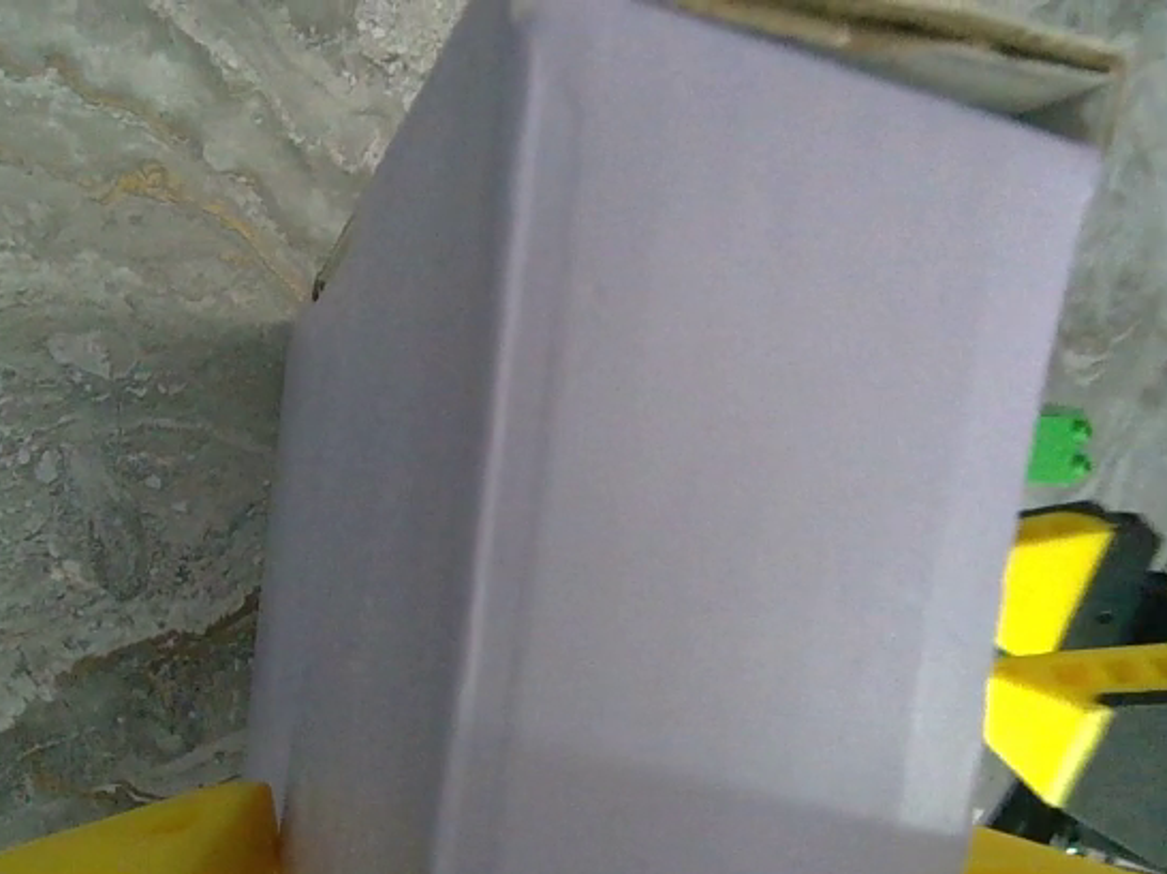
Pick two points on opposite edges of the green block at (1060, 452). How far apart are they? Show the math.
True size ≈ 3.6 cm
Opposite edges: (1060, 407), (1060, 486)
Size in the image = 486 - 407 = 79 px
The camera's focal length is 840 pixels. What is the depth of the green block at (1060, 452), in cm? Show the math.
Depth = focal length × true size / size in the image = 840 × 3.6 / 79 = 38.3 cm
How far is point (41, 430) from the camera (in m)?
0.14
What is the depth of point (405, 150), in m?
0.07
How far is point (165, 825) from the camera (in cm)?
7.9
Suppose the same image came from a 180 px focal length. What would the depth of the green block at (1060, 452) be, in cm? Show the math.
Depth = focal length × true size / size in the image = 180 × 3.6 / 79 = 8.2 cm
